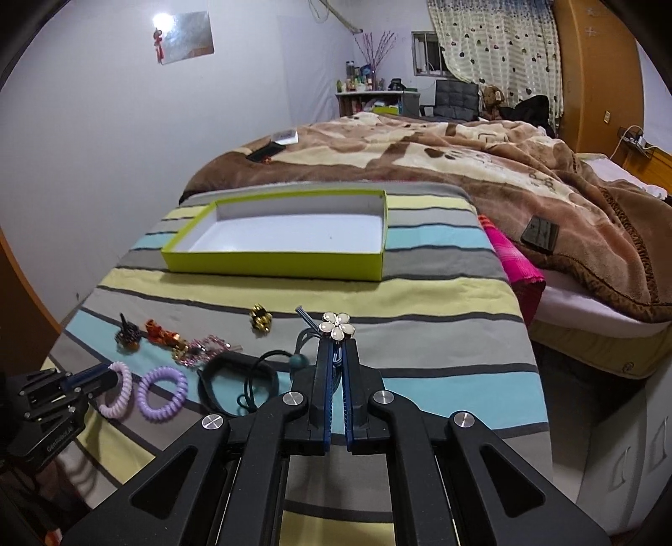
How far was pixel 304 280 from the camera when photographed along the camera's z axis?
260mm

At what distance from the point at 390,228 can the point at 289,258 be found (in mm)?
146

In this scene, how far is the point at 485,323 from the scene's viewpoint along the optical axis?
19.3 cm

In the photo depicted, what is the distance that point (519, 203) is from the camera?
50.2 cm

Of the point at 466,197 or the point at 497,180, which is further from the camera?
the point at 497,180

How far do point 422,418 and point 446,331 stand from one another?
150 millimetres

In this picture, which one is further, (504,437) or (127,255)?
(127,255)

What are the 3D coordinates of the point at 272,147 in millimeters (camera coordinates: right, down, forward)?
(-252, -547, 927)

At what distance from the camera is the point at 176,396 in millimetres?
164

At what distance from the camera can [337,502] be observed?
0.360 ft

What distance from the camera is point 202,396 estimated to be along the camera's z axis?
158mm

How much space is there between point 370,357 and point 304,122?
237.3 cm

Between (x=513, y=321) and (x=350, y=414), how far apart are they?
0.198 metres

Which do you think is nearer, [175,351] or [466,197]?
[175,351]

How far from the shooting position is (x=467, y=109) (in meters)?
1.732

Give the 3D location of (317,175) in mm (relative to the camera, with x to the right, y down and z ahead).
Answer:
(-45, -283, 644)

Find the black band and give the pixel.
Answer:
[237,384]

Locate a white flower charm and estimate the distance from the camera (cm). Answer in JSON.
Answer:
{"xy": [337, 326], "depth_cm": 12.8}

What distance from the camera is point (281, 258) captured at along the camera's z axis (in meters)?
0.250
